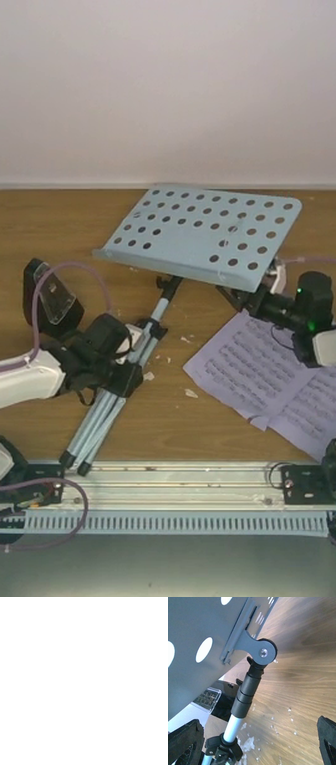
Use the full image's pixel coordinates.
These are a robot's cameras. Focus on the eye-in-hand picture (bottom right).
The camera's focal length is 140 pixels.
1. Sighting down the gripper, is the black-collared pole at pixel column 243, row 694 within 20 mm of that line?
no
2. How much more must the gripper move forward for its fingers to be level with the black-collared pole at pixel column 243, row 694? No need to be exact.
10 cm
